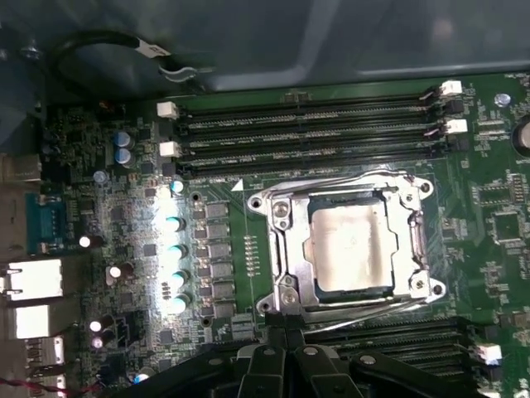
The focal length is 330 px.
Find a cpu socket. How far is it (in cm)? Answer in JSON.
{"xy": [348, 244], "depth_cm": 17.3}
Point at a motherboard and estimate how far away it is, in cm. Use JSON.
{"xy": [513, 215], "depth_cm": 18.5}
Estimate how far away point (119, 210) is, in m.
0.178
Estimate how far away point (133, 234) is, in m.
0.177
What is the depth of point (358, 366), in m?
0.105
